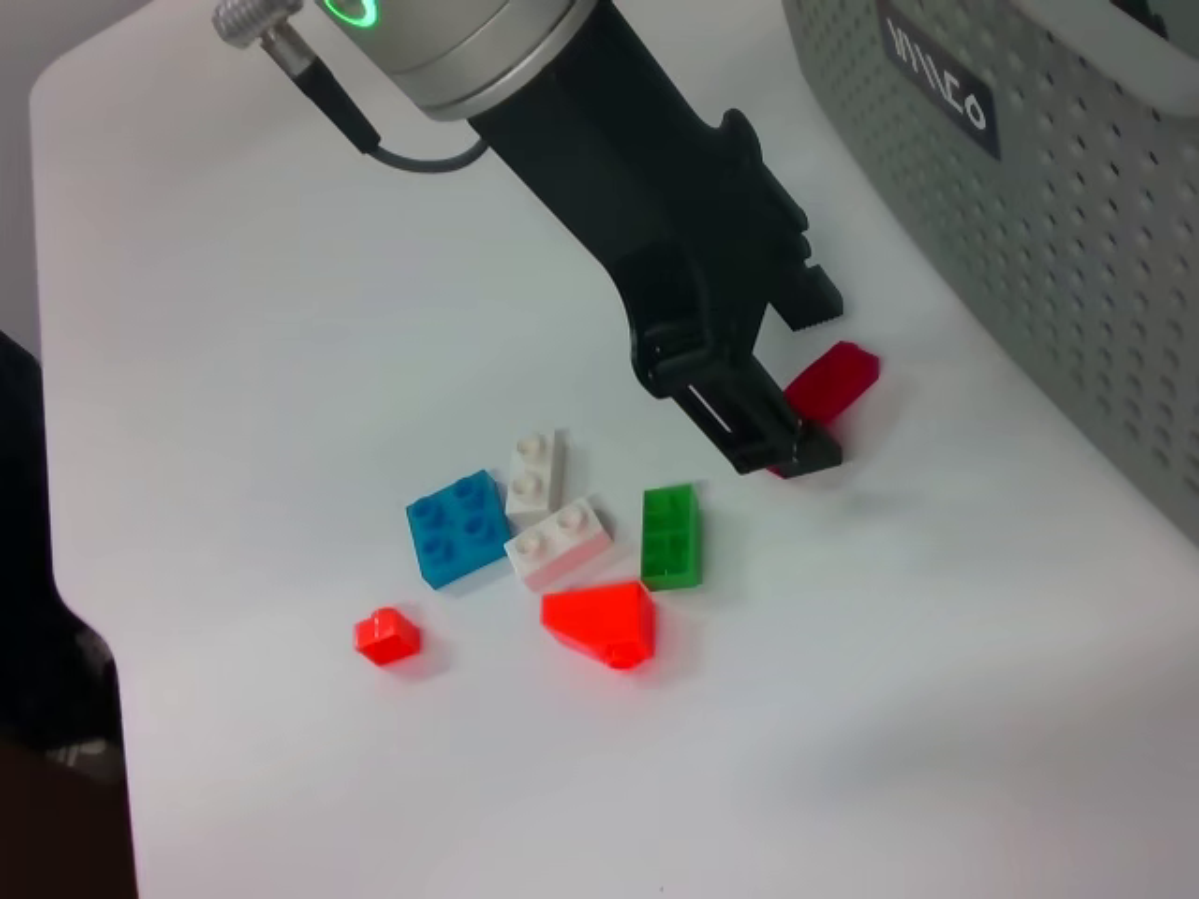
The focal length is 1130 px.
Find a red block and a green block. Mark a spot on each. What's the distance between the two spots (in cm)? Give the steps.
Red block: at (384, 637), depth ≈ 35.7 cm
Green block: at (671, 506), depth ≈ 35.1 cm
Offset in the image plane ≈ 9.9 cm
Depth offset = 35.7 - 35.1 = 0.6 cm
Total distance = √(offset in the image plane² + depth offset²) = √(9.9² + 0.6²) = 9.9 cm
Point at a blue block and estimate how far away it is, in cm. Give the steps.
Location: (459, 525)
Opposite edges: (416, 550), (500, 509)
Apparent span = √((500 - 416)² + (550 - 509)²) = 93 px
True span ≈ 3.1 cm
Distance from the camera = focal length · true span / apparent span = 1130 · 3.1 / 93 = 37.7 cm
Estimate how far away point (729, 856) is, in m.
0.301
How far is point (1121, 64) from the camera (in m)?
0.194
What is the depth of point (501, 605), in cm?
36.8
